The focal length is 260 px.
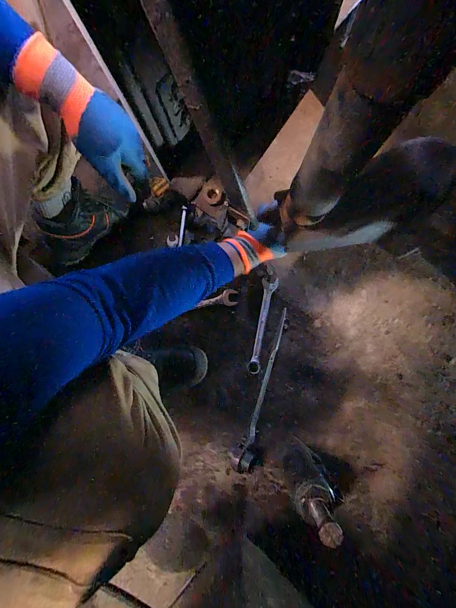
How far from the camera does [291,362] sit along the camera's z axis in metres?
0.625

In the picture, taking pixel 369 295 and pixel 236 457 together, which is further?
pixel 369 295

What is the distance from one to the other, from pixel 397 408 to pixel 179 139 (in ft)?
2.277

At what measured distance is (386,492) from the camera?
568mm

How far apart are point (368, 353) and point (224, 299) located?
37.1 centimetres

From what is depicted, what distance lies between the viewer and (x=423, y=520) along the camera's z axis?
536mm

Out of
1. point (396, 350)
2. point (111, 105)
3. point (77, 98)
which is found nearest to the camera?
point (77, 98)

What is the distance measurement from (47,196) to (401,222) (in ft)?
1.979

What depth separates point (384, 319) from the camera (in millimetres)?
633

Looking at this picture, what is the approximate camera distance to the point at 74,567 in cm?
16.9

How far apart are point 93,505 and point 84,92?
1.367 feet

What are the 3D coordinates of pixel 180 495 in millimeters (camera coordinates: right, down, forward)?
(-104, 424, 581)

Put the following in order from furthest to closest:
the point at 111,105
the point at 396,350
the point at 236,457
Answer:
1. the point at 396,350
2. the point at 236,457
3. the point at 111,105

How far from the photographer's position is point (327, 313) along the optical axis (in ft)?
2.118

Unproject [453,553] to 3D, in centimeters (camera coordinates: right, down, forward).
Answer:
(42.1, 46.5, 49.0)

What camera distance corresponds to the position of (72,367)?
26.6 centimetres

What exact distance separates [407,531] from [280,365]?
0.404 metres

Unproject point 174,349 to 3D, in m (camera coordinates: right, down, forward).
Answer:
(-0.123, 0.105, 0.606)

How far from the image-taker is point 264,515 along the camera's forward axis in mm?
545

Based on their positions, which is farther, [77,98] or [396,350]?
[396,350]

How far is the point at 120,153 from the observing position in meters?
0.349

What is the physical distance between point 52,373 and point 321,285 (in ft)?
1.896

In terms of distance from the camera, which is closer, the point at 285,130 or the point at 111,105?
the point at 111,105
